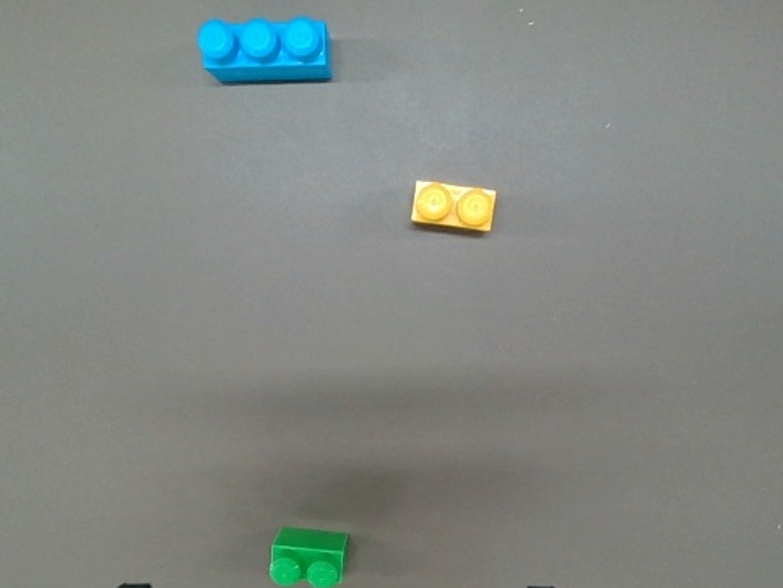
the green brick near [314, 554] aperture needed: 0.06 metres
